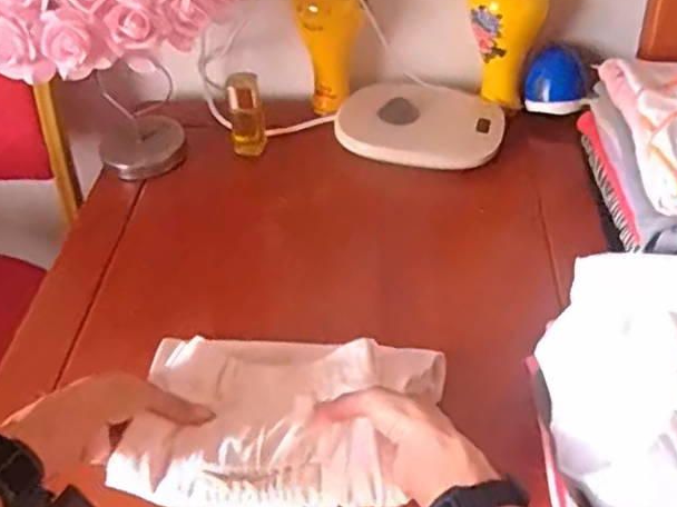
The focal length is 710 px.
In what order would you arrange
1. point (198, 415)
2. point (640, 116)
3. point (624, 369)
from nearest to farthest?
1. point (624, 369)
2. point (198, 415)
3. point (640, 116)

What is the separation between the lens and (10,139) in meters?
1.43

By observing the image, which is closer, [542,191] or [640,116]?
[640,116]

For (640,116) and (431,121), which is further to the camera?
(431,121)

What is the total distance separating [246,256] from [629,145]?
1.485ft

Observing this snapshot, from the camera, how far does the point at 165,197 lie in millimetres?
910

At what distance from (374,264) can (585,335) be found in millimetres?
346

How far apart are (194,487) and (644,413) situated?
33.9 centimetres

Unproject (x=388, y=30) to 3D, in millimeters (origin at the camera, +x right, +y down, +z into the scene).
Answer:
(71, -322, 1003)

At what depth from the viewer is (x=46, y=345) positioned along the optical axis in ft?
2.42

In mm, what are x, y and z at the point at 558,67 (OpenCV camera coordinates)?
(305, -259, 971)

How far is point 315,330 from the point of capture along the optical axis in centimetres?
82.7

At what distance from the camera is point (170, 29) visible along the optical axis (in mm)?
699

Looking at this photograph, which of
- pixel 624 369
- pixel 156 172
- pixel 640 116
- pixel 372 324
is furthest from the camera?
pixel 156 172

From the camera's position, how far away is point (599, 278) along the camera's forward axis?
0.58m

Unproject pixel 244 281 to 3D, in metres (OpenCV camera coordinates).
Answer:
(-0.113, 0.033, 0.859)

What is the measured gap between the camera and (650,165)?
2.171 ft

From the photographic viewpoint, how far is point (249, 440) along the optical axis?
59.0 centimetres

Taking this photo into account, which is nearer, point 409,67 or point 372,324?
point 372,324

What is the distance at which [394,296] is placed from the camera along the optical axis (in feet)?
2.76

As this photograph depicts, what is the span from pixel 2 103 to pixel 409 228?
0.92 metres

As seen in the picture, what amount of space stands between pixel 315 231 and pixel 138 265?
220 mm
